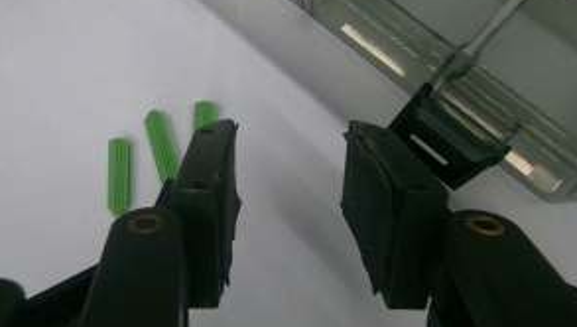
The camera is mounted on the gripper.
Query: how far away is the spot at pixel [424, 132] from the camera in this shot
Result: around 122 mm
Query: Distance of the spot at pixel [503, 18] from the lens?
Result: around 142 mm
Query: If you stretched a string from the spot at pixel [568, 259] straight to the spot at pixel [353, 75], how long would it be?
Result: around 83 mm
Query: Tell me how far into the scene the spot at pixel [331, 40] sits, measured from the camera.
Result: around 145 mm
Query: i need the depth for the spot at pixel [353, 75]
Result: around 143 mm
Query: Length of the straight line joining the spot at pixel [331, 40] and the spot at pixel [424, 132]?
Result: around 47 mm
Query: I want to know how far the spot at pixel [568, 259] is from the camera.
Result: around 131 mm
